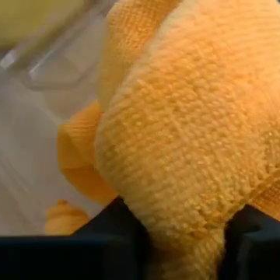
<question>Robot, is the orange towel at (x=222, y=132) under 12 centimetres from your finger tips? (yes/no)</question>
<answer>Yes</answer>
